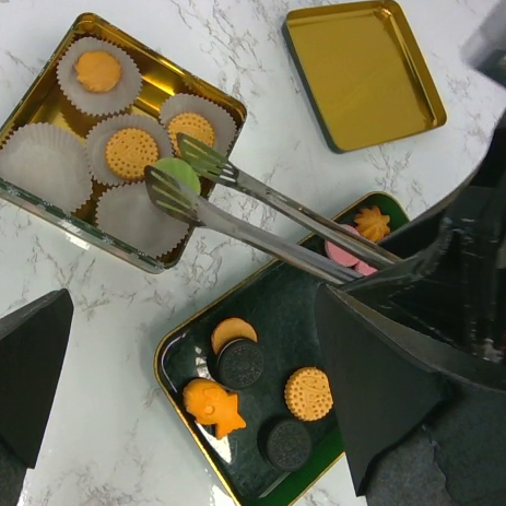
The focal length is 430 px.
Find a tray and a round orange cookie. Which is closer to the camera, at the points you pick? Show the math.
Tray: pixel (362, 69), depth ≈ 51.3 cm
Round orange cookie: pixel (306, 393), depth ≈ 39.6 cm
Compare the depths: 39.6 < 51.3
Answer: round orange cookie
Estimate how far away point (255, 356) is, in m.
0.38
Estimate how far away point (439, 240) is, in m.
0.17
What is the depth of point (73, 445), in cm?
34.6
